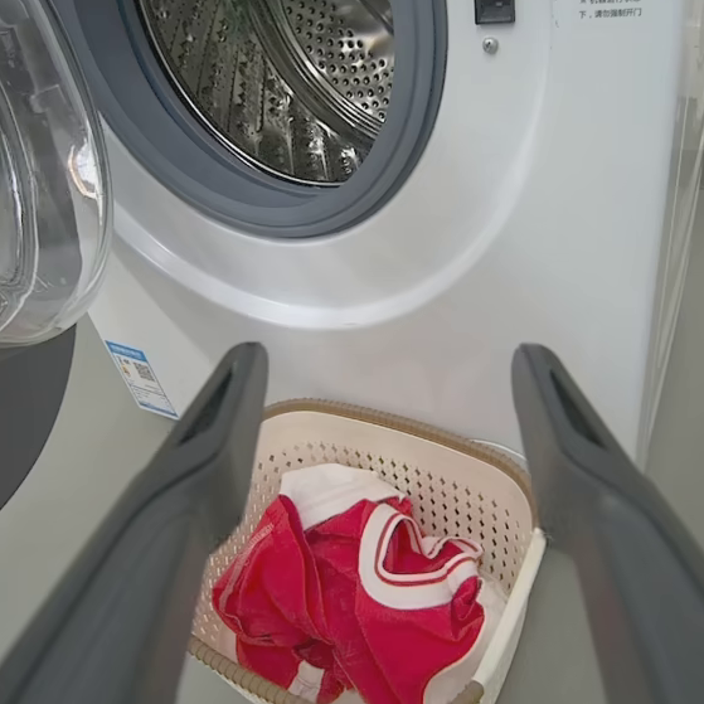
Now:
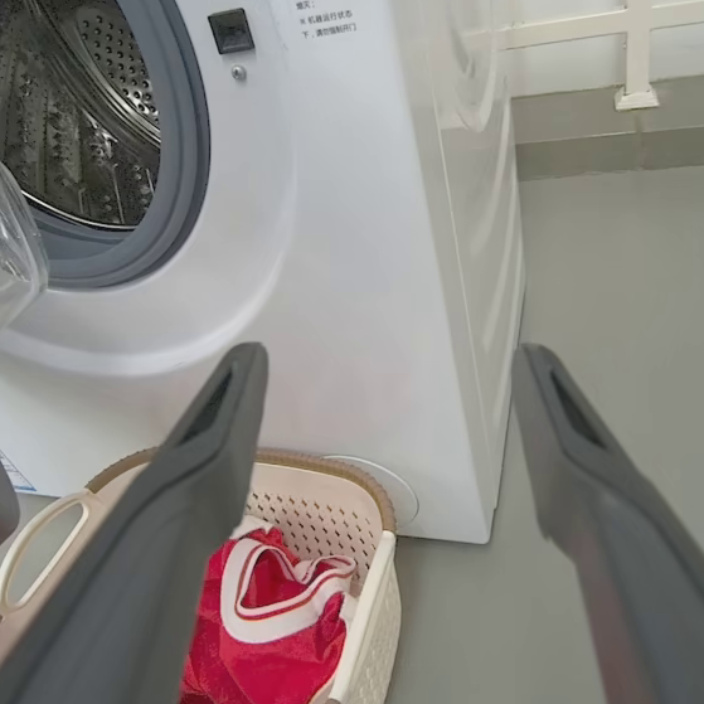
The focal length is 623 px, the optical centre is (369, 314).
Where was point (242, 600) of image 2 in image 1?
[382, 562]
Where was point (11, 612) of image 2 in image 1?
hidden
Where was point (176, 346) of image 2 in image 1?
[344, 307]
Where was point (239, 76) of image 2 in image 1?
[490, 48]
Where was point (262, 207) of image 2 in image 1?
[476, 183]
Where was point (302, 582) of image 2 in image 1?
[429, 557]
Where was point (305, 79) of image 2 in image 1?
[567, 60]
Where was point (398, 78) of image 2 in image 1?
[672, 71]
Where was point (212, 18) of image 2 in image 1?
out of view
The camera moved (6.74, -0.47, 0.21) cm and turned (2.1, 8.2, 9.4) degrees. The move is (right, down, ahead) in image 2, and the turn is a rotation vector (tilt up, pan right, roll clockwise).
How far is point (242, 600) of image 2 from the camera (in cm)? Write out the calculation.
Same point in image 1: (382, 562)
Lens distortion: small
Corrected for the turn = (382, 562) rotated by (-2.1, -8.2, -9.4) degrees = (336, 591)
Parallax in x = 336 - 242 = 94 px
Pixels from centre = 336 - 369 = -33 px
Depth = (focal length × move right - pixels from centre × move ahead) / parallax = (623 × 6.74 - (-33) × 0.21) / 94 = (4199.02 - (-6.93)) / 94 = 4205.95 / 94 = 44.7 cm
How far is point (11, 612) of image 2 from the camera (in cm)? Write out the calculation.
Same point in image 1: hidden, so can't triangulate
Depth ≈ 46.6 cm
